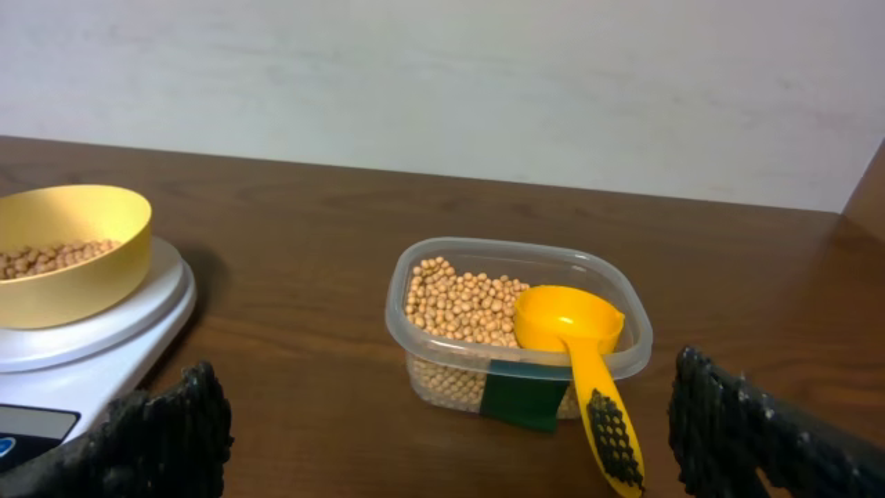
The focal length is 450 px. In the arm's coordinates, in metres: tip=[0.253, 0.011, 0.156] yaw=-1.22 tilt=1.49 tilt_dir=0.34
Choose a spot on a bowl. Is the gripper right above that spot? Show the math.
Bowl: at (60, 215)
Going straight down, the gripper lands: below the picture
Error right in the picture ≈ -0.271 m
Error up in the picture ≈ 0.227 m
Picture right, in the arm's axes = (cos(yaw), sin(yaw)) = (cos(-1.22), sin(-1.22)) = (0.344, -0.939)
Picture up, in the arm's axes = (-sin(yaw), cos(yaw)) = (0.939, 0.344)
Move = error right · picture right + error up · picture up = -0.271 · (0.344, -0.939) + 0.227 · (0.939, 0.344) = (0.120, 0.333) m
Target = tip + move = (0.253, 0.011) + (0.120, 0.333) = (0.373, 0.344) m
Length of the move = √(0.120² + 0.333²) = 0.354 m
Lined up (within 0.02 m)? 0.354 ≥ 0.02, so no
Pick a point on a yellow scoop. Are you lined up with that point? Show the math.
Yellow scoop: at (555, 316)
Going straight down, the gripper lands: below the picture
Error right in the picture ≈ 0.084 m
Error up in the picture ≈ 0.171 m
Picture right, in the arm's axes = (cos(yaw), sin(yaw)) = (cos(-1.22), sin(-1.22)) = (0.344, -0.939)
Picture up, in the arm's axes = (-sin(yaw), cos(yaw)) = (0.939, 0.344)
Move = error right · picture right + error up · picture up = 0.084 · (0.344, -0.939) + 0.171 · (0.939, 0.344) = (0.189, -0.020) m
Target = tip + move = (0.253, 0.011) + (0.189, -0.020) = (0.442, -0.009) m
Length of the move = √(0.189² + (-0.020)²) = 0.190 m
Lined up (within 0.02 m)? 0.190 ≥ 0.02, so no
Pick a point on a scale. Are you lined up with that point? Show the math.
Scale: at (75, 364)
Going straight down, the gripper lands: below the picture
Error right in the picture ≈ -0.212 m
Error up in the picture ≈ 0.134 m
Picture right, in the arm's axes = (cos(yaw), sin(yaw)) = (cos(-1.22), sin(-1.22)) = (0.344, -0.939)
Picture up, in the arm's axes = (-sin(yaw), cos(yaw)) = (0.939, 0.344)
Move = error right · picture right + error up · picture up = -0.212 · (0.344, -0.939) + 0.134 · (0.939, 0.344) = (0.053, 0.245) m
Target = tip + move = (0.253, 0.011) + (0.053, 0.245) = (0.306, 0.256) m
Length of the move = √(0.053² + 0.245²) = 0.251 m
Lined up (within 0.02 m)? 0.251 ≥ 0.02, so no
